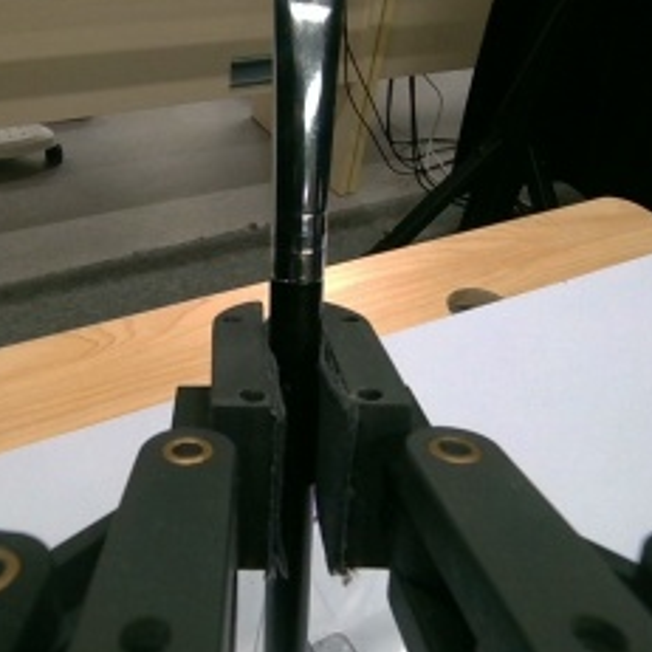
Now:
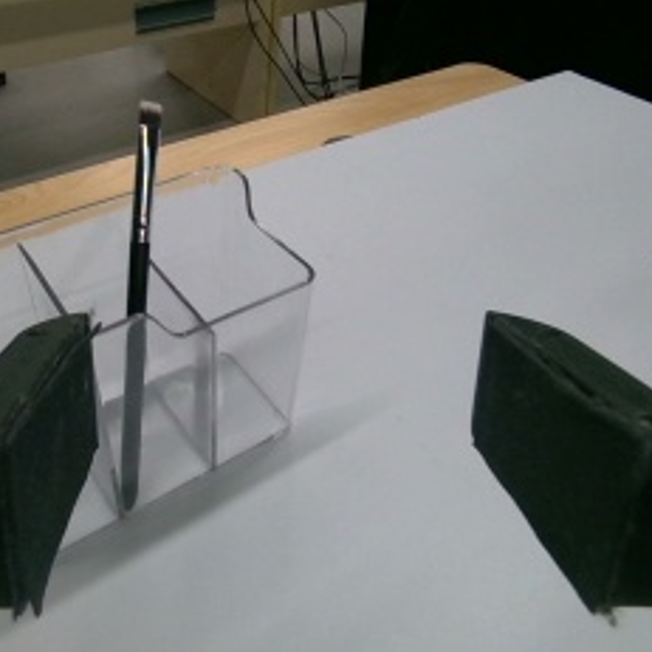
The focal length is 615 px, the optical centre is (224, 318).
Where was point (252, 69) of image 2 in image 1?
[342, 129]
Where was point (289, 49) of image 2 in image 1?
[381, 110]
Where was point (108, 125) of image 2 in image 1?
[189, 168]
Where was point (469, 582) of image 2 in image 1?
out of view
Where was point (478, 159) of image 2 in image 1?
[640, 352]
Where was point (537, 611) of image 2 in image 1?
out of view
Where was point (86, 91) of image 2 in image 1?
[169, 130]
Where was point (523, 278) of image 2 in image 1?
out of view
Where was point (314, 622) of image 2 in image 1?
out of view
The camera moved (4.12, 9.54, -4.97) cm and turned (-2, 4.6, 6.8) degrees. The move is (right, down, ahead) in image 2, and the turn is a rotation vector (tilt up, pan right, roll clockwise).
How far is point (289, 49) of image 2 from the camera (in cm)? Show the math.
In image 1: (381, 110)
Lens distortion: small
With the camera's turn undone = (381, 110) rotated by (2, -4.6, -6.8) degrees = (304, 75)
Shift in y = 75 − 49 = 26 px
Pixels from centre = 75 − 318 = -243 px
Depth = (focal length × move down − pixels from centre × move ahead) / shift = (615 × 9.54 − (-243) × (-4.97)) / 26 = (5867.1 − 1207.71) / 26 = 4659.39 / 26 = 179.2 cm
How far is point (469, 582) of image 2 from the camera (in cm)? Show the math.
In image 1: out of view, so can't triangulate
Depth ≈ 22.0 cm
